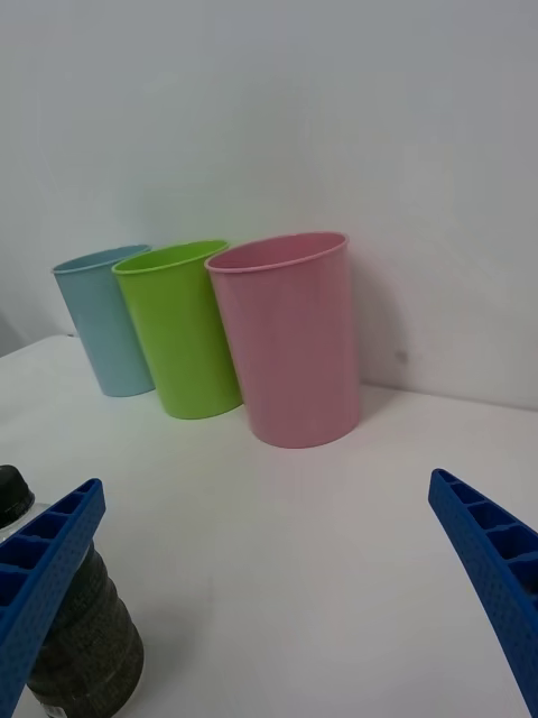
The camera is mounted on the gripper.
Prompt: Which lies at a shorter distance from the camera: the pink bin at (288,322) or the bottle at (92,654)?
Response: The bottle

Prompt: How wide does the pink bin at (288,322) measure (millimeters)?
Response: 143 millimeters

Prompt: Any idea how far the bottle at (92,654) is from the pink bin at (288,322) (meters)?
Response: 0.318 meters

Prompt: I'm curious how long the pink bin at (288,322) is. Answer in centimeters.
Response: 26.6 centimeters

